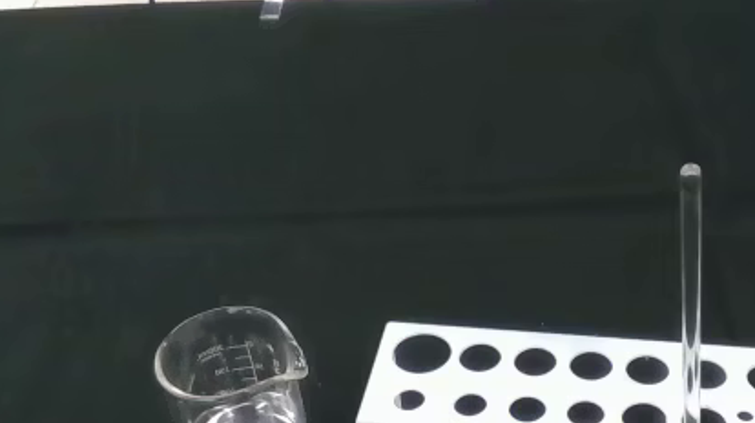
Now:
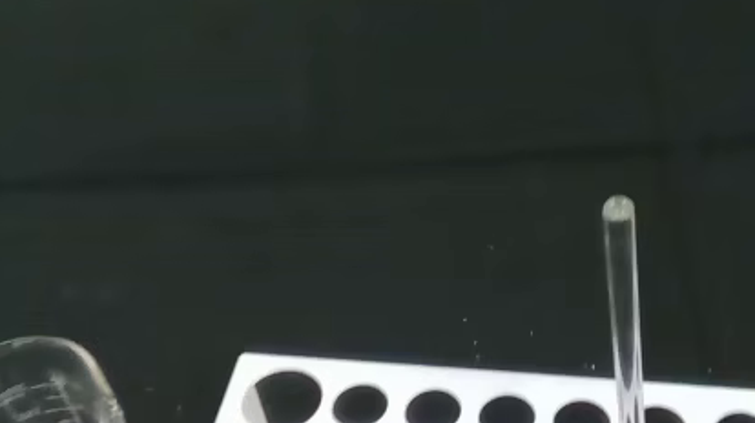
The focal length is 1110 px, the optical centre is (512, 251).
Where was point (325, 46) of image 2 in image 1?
[419, 120]
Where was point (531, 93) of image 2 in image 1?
[589, 158]
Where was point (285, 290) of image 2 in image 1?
[397, 301]
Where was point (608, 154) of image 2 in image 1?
[653, 203]
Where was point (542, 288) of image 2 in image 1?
[603, 302]
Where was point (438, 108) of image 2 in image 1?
[513, 168]
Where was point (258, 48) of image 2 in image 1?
[364, 121]
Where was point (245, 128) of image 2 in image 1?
[358, 181]
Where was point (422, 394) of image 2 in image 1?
[525, 351]
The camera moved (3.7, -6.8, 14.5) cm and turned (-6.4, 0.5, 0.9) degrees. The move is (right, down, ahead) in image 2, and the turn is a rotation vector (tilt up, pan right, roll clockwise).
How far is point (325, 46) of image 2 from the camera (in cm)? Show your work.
In image 1: (419, 120)
Lens distortion: small
Corrected for the turn = (419, 120) rotated by (6.4, -0.5, -0.9) degrees = (404, -6)
Disparity in x = 404 - 325 = 79 px
Pixels from centre = 404 - 512 = -108 px
Depth = (focal length * move right - pixels from centre * move ahead) / disparity = (1110 * 3.7 - (-108) * 14.5) / 79 = (4107 - (-1566)) / 79 = 5673 / 79 = 71.8 cm
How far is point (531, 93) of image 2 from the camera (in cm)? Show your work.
In image 1: (589, 158)
Lens distortion: small
Corrected for the turn = (589, 158) rotated by (6.4, -0.5, -0.9) degrees = (578, 30)
Disparity in y = 30 - 93 = -63 px
Pixels from centre = 30 - 251 = -221 px
Depth = (focal length * move down - pixels from centre * move ahead) / disparity = (1110 * (-6.8) - (-221) * 14.5) / (-63) = (-7548 - (-3204.5)) / (-63) = -4343.5 / (-63) = 68.9 cm
